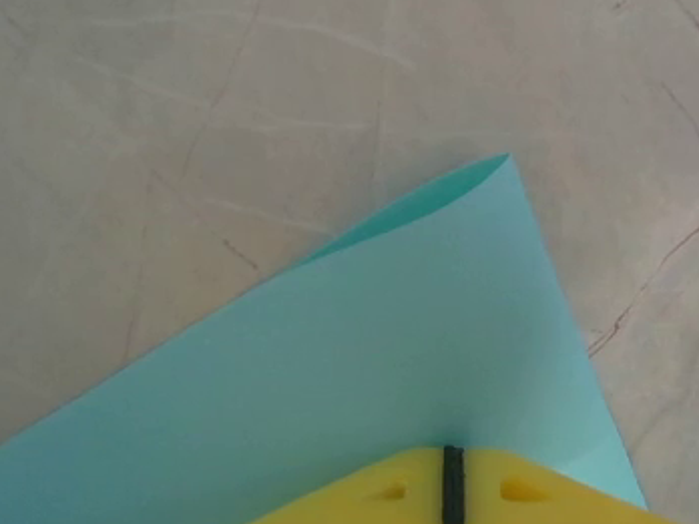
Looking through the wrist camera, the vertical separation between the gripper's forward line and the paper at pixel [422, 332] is 2.1 cm up.
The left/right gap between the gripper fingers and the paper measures 0.4 cm left.
